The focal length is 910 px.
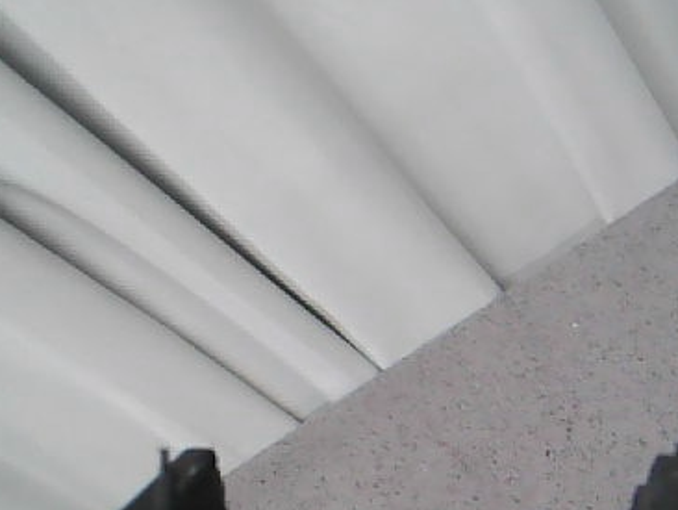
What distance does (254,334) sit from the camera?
603 mm

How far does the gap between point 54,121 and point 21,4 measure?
6.3 cm

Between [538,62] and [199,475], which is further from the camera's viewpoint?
[538,62]

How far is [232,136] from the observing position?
1.666ft

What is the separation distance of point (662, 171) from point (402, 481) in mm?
269

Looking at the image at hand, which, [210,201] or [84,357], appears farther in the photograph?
[84,357]

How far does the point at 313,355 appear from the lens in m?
0.62

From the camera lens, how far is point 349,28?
20.62 inches

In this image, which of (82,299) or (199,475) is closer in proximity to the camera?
(199,475)

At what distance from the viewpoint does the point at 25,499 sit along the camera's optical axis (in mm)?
655

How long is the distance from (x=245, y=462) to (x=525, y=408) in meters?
0.22

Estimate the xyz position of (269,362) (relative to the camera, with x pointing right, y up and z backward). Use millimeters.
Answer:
(-47, -73, -629)

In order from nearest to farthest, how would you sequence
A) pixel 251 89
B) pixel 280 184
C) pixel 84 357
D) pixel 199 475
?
pixel 199 475
pixel 251 89
pixel 280 184
pixel 84 357

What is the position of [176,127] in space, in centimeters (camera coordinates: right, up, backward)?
(-8.5, 6.8, -49.7)

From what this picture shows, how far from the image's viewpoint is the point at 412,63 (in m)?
0.54

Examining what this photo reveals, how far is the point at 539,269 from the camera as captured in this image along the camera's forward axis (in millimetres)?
632

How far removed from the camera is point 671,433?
0.50m

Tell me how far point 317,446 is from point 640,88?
327 millimetres

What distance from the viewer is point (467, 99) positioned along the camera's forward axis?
1.804 feet

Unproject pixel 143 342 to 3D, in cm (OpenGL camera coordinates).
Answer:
(-12.2, -5.5, -59.1)

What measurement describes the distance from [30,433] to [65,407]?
31 mm

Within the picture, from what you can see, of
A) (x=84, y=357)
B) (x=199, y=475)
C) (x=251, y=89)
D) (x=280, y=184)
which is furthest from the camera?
(x=84, y=357)

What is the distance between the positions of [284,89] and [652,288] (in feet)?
0.86
